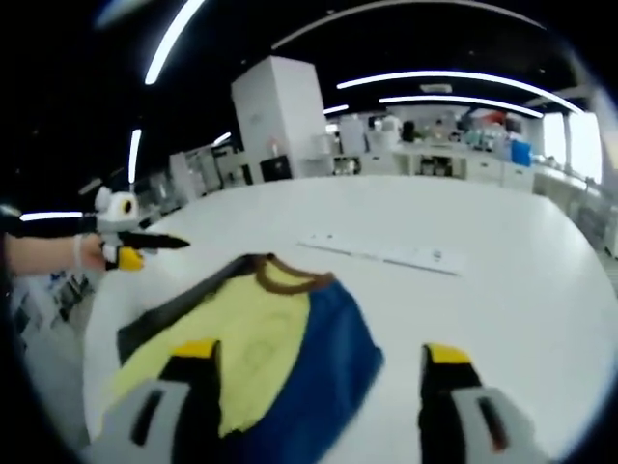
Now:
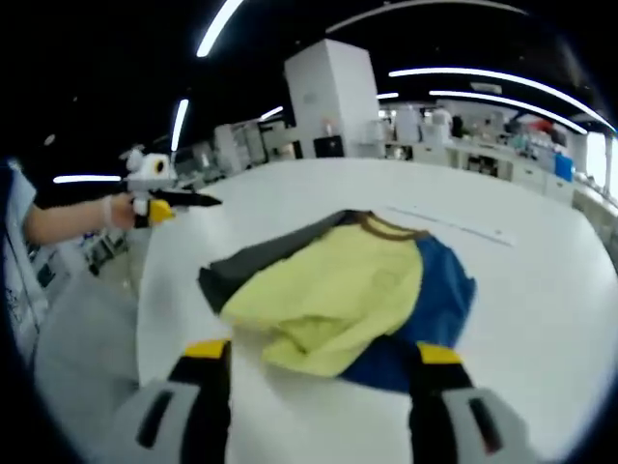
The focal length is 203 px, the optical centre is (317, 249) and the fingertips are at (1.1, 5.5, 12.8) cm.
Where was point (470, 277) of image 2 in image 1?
[374, 347]
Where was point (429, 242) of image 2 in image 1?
[327, 293]
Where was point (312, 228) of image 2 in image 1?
[207, 283]
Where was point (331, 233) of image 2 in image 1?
[224, 288]
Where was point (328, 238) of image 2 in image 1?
[218, 295]
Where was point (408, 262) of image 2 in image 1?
[290, 328]
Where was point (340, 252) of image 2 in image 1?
[222, 316]
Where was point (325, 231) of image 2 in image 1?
[220, 285]
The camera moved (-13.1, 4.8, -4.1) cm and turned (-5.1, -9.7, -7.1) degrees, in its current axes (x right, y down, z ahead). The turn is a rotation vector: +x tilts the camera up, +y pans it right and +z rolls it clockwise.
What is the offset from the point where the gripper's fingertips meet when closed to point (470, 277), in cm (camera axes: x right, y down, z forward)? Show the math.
Same point in image 1: (374, 347)
Lens distortion: too large to triangulate
Estimated depth ≈ 21.1 cm
Right of the camera ≈ 20.3 cm
Down from the camera ≈ 3.8 cm
Offset = (right, down, depth) − fingertips = (20.3, 3.8, 21.1) − (1.1, 5.5, 12.8) = (19.2, -1.7, 8.3) cm
Between the fingers? no
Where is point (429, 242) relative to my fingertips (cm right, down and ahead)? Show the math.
Same point in image 1: (327, 293)
Lens distortion: too large to triangulate
Estimated depth ≈ 29.4 cm
Right of the camera ≈ 18.2 cm
Down from the camera ≈ -1.2 cm
Offset = (right, down, depth) − fingertips = (18.2, -1.2, 29.4) − (1.1, 5.5, 12.8) = (17.1, -6.7, 16.6) cm
Between the fingers? no
